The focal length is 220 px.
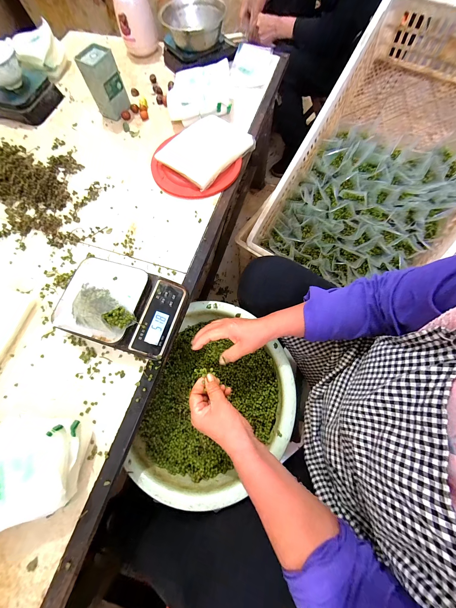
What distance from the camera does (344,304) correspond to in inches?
14.58

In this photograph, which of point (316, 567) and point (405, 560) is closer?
point (405, 560)

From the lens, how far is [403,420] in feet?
0.740

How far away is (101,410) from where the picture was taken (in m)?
0.388

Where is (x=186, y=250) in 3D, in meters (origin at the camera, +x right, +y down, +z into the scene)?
(-0.093, -0.120, 0.485)

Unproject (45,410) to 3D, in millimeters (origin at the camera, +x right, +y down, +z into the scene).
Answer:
(-317, 186, 379)

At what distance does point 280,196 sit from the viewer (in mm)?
641

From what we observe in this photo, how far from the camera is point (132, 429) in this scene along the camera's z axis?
0.371 m

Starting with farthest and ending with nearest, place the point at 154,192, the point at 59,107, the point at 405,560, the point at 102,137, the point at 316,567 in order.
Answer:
the point at 59,107 > the point at 102,137 > the point at 154,192 > the point at 316,567 > the point at 405,560

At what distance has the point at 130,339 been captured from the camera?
1.280 ft

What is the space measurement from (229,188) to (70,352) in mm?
501

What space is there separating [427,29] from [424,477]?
917 millimetres

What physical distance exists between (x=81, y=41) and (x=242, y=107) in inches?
30.88

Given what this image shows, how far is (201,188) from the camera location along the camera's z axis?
20.55 inches

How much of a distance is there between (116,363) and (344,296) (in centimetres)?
43.6

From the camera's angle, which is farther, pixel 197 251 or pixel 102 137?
pixel 102 137

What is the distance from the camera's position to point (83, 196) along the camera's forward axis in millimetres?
547

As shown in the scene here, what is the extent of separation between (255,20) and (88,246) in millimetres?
981

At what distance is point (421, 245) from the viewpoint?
0.556 meters

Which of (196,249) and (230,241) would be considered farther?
(230,241)

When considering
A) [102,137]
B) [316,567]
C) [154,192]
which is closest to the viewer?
[316,567]

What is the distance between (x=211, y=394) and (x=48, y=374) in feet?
1.037

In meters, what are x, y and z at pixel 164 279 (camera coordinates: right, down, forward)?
(-0.126, -0.048, 0.430)
